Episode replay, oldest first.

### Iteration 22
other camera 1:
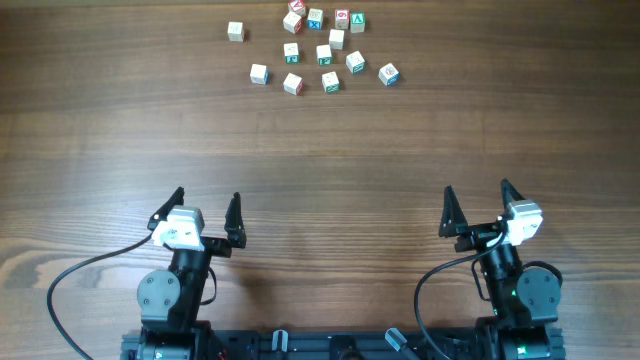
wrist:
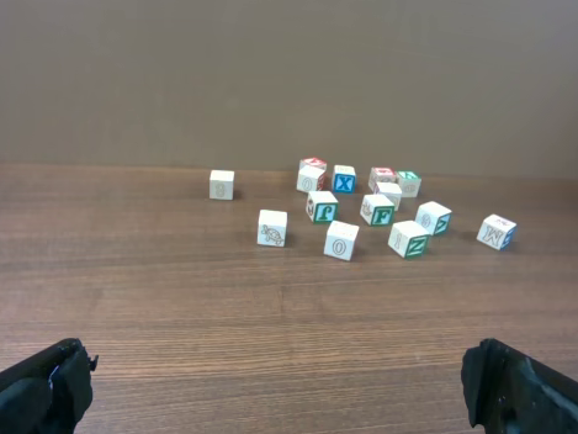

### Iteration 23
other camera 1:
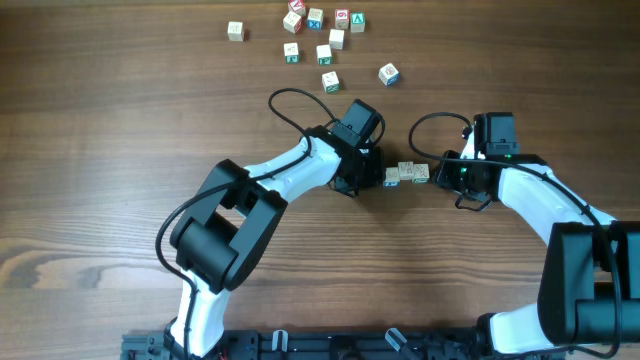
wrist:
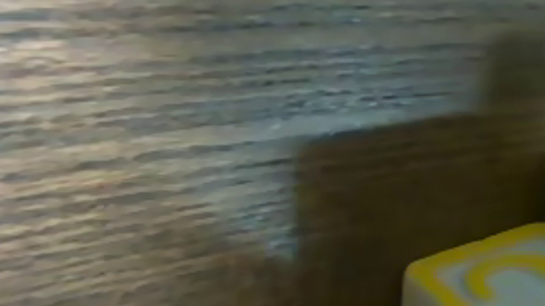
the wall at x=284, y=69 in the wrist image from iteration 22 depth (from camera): 57.0 centimetres.
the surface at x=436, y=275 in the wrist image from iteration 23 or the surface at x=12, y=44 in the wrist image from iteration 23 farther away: The surface at x=436, y=275 in the wrist image from iteration 23.
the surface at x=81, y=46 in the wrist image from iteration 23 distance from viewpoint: 6.7 centimetres.
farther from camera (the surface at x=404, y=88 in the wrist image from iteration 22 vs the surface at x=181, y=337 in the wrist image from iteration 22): The surface at x=404, y=88 in the wrist image from iteration 22.
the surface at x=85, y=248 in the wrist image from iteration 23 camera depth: 7.4 centimetres.
